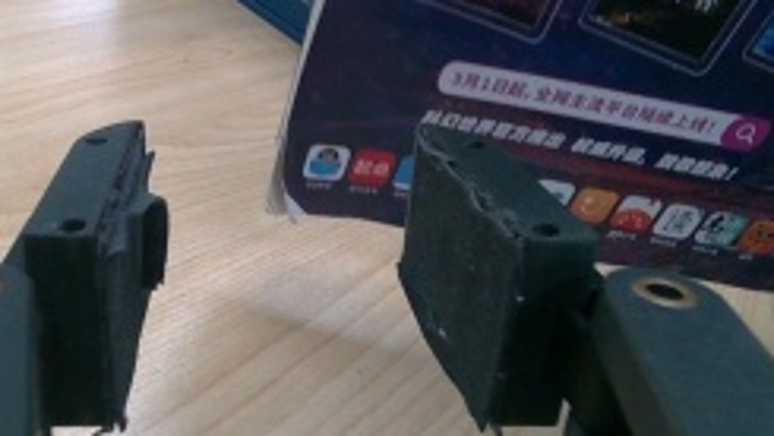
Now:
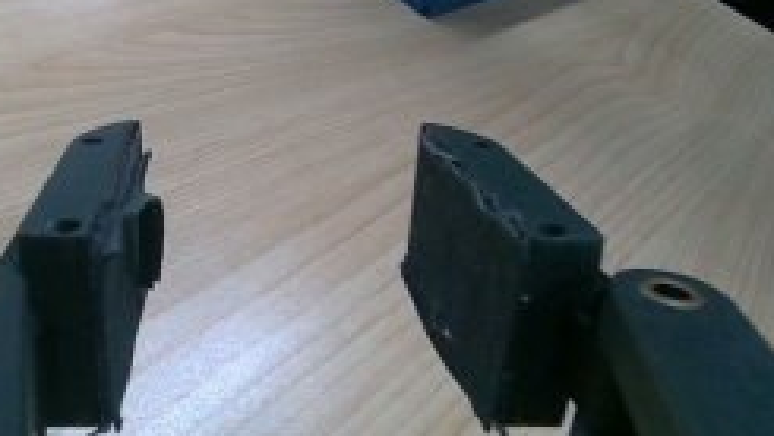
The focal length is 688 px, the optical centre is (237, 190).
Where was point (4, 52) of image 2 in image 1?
[7, 175]
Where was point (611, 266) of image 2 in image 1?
hidden
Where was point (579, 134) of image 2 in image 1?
hidden
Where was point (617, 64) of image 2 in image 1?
hidden
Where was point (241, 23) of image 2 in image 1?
[226, 132]
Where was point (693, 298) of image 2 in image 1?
on the gripper
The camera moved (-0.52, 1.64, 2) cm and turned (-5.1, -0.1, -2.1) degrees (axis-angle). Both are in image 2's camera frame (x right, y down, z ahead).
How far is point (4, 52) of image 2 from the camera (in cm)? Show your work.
Match in image 1: (7, 175)
Lens distortion: small
Corrected for the turn = (7, 175) rotated by (5.1, 0.1, 2.1) degrees = (9, 105)
Shift in y = 105 - 52 = 53 px
Pixels from centre = 105 - 190 = -85 px
Depth = (focal length * move down - pixels from centre * move ahead) / shift = (688 * 1.64 - (-85) * 2) / 53 = (1128.32 - (-170)) / 53 = 1298.32 / 53 = 24.5 cm
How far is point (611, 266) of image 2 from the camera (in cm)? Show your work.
Match in image 1: hidden, so can't triangulate
Estimated depth: about 24.7 cm
